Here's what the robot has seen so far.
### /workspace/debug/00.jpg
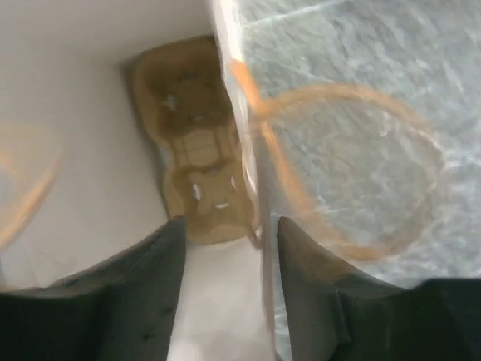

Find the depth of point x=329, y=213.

40.4 cm.

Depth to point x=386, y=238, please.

40.7 cm.

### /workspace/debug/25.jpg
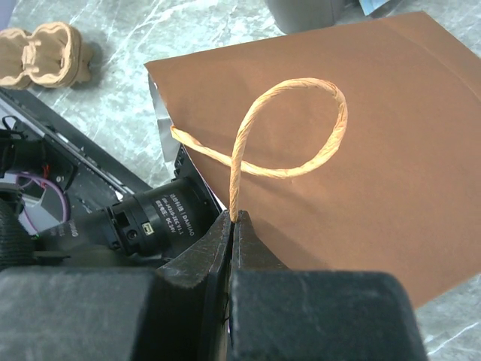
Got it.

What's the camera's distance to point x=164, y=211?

18.0 cm.

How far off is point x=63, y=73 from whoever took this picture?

48.6 cm.

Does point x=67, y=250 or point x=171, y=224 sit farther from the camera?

Point x=171, y=224.

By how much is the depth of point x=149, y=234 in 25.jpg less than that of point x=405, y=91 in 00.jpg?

19.8 cm.

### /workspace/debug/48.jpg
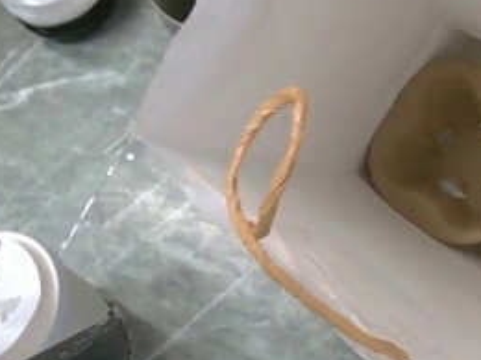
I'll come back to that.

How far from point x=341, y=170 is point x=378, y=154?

2.8 cm.

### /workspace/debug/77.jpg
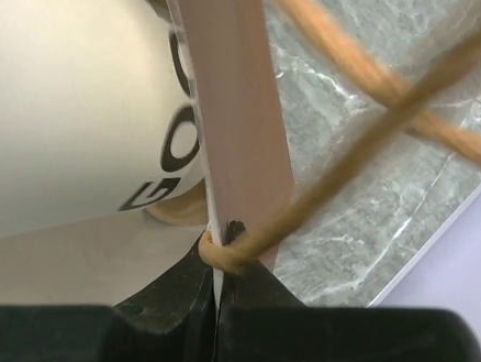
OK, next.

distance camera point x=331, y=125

42.2 cm.

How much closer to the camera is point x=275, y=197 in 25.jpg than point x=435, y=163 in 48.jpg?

31.2 cm.

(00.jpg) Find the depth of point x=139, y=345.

8.4 cm.

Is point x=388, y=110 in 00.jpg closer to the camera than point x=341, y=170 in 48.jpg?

Yes.

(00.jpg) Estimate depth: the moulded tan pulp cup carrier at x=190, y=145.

35.2 cm.

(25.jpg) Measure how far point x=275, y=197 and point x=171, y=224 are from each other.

6.5 cm.

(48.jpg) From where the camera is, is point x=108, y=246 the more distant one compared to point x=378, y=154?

Yes.

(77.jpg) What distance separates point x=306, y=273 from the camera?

44.2 cm.

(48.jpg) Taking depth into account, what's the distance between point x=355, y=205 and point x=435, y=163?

9.2 cm.

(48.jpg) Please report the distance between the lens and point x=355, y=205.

41.8 cm.

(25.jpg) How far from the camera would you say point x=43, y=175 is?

58.0 cm.

